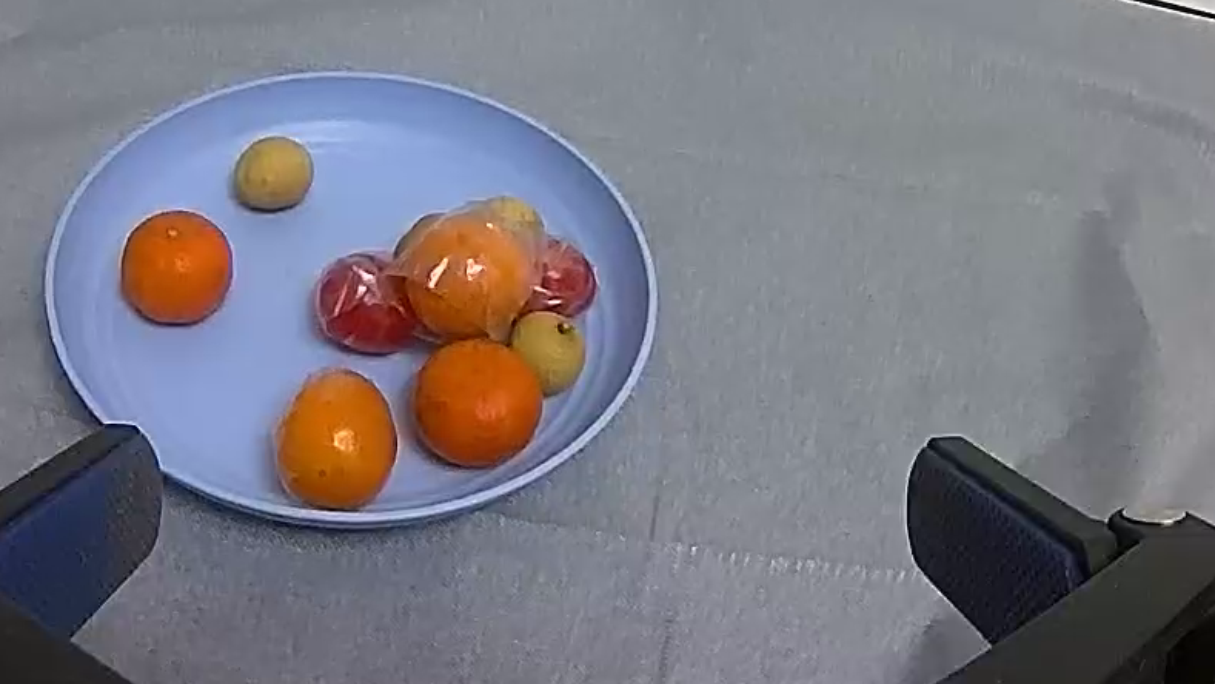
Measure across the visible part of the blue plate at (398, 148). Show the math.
Real size ≈ 19.5 cm
Opposite edges: (46, 300), (655, 300)
Size in the image = 655 - 46 = 609 px
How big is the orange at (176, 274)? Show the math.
Real size ≈ 3.6 cm
Opposite edges: (176, 211), (176, 324)
Size in the image = 324 - 211 = 113 px
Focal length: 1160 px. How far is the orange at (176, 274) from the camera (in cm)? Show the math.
Distance = focal length × real size / size in the image = 1160 × 3.6 / 113 = 37.0 cm
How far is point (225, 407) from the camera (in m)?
0.34
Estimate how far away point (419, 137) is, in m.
0.43
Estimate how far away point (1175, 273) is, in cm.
42.9
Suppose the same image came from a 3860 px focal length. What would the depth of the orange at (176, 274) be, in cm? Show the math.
Distance = focal length × real size / size in the image = 3860 × 3.6 / 113 = 123.0 cm
